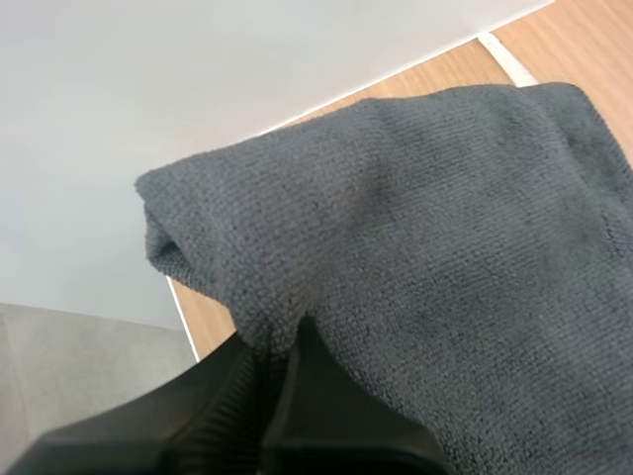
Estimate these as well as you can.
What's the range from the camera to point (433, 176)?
Approx. 15.9 cm
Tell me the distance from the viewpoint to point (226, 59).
Approx. 16.7 cm
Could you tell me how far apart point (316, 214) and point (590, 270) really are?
Approx. 12.2 cm
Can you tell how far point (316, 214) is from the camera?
Approx. 11.9 cm
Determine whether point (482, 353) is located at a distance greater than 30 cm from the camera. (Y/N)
N
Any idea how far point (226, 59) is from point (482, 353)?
Approx. 15.9 cm
